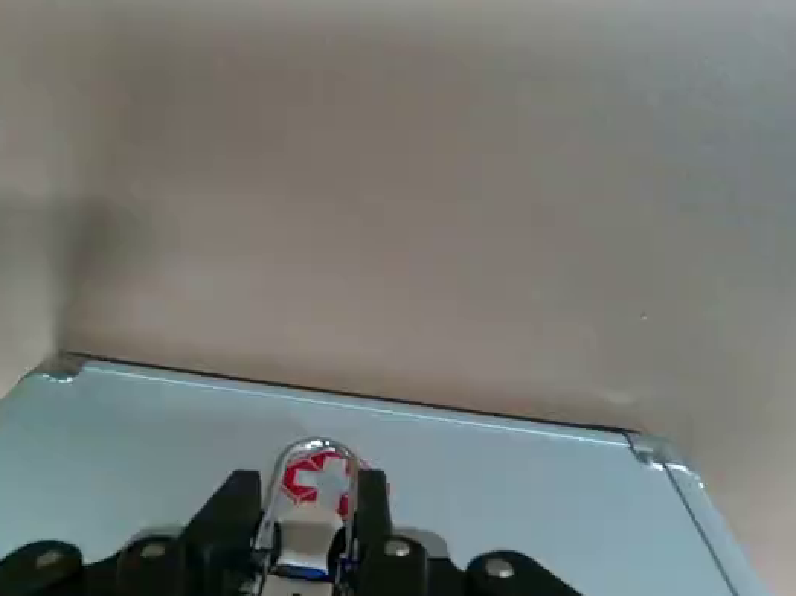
TCP vertical move in camera frame for the metal clasp near (x=293, y=593) = Down
